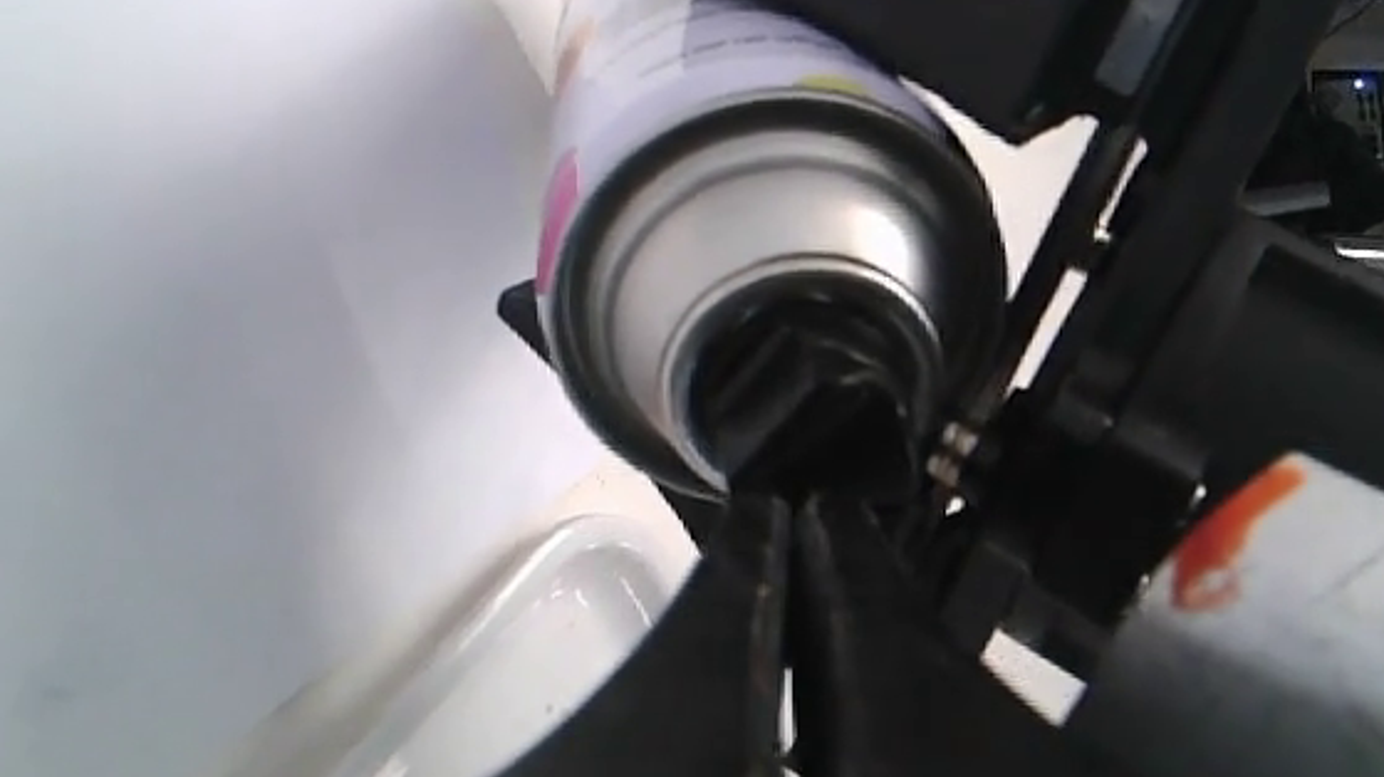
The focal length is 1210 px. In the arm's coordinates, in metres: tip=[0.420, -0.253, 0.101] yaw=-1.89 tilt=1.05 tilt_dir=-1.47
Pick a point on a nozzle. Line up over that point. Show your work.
Nozzle: pixel (793, 389)
Going straight down, the gripper lands at: (76, 512)
Gap right in the picture ~ -0.001 m
Gap up in the picture ~ 0.024 m
Picture right, in the arm's axes = (cos(yaw), sin(yaw)) = (cos(-1.89), sin(-1.89)) = (-0.314, -0.949)
Picture up, in the arm's axes = (-sin(yaw), cos(yaw)) = (0.949, -0.314)
Move = gap right * picture right + gap up * picture up = -0.001 * (-0.314, -0.949) + 0.024 * (0.949, -0.314) = (0.023, -0.007) m
New position = tip + move = (0.420, -0.253) + (0.023, -0.007) = (0.443, -0.260) m
Length of the move = sqrt(0.023**2 + (-0.007)**2) = 0.024 m
Lined up before the move (within 0.02 m)? 0.024 >= 0.02, so no
